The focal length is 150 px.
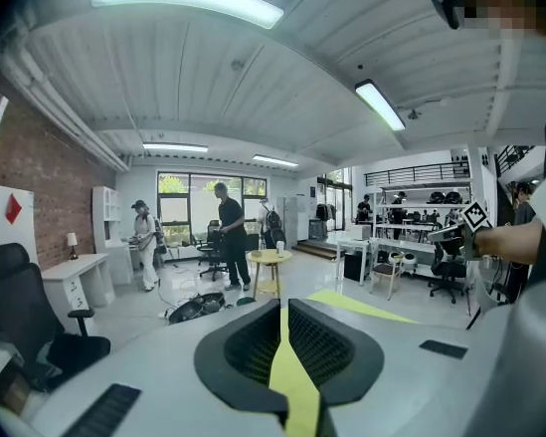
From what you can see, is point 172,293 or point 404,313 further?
point 172,293

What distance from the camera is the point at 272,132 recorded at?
12.960 ft

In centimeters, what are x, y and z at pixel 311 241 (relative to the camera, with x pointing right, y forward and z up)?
(203.9, 779.6, -120.5)

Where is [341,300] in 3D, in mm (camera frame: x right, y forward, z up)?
(460, 893, -556)

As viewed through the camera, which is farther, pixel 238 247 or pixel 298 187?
pixel 298 187

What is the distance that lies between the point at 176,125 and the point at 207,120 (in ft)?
2.379

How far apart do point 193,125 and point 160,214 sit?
161.04 inches

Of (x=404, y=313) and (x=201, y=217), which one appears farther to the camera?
(x=201, y=217)

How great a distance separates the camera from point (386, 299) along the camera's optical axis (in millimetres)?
2372

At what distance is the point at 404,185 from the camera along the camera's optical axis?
136.91 inches

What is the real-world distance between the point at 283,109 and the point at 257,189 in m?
4.920

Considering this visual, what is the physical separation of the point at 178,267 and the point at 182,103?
4811mm

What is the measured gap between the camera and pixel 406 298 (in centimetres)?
222.4

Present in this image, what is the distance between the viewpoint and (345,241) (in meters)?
3.426

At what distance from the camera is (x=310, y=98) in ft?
8.129

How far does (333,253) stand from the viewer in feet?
18.708

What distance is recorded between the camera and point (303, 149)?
16.048 feet

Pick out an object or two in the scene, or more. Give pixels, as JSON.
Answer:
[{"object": "tablecloth", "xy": [297, 397]}]
